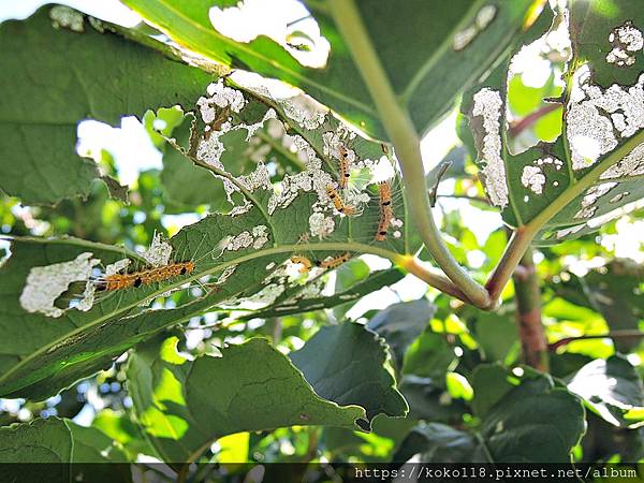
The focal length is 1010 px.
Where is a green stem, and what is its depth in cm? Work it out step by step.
Pixel: (530, 313)
Edges: (528, 248), (537, 369)
Apparent span = sqrt((537 - 528)^2 + (369 - 248)^2) = 121 px
True span: about 5.6 cm
Depth = focal length * true span / apparent span = 1010 * 5.6 / 121 = 46.7 cm
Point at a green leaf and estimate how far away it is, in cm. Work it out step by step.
Pixel: (221, 395)
Edges: (131, 395), (363, 410)
Apparent span = sqrt((363 - 131)^2 + (410 - 395)^2) = 232 px
True span: about 8.3 cm
Depth = focal length * true span / apparent span = 1010 * 8.3 / 232 = 36.1 cm
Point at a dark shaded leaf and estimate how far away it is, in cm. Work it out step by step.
Pixel: (350, 369)
Edges: (309, 339), (406, 410)
Apparent span = sqrt((406 - 309)^2 + (410 - 339)^2) = 120 px
True span: about 4.4 cm
Depth = focal length * true span / apparent span = 1010 * 4.4 / 120 = 37.0 cm
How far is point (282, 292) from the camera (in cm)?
36.6
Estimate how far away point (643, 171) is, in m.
0.334
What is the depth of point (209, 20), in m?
0.272
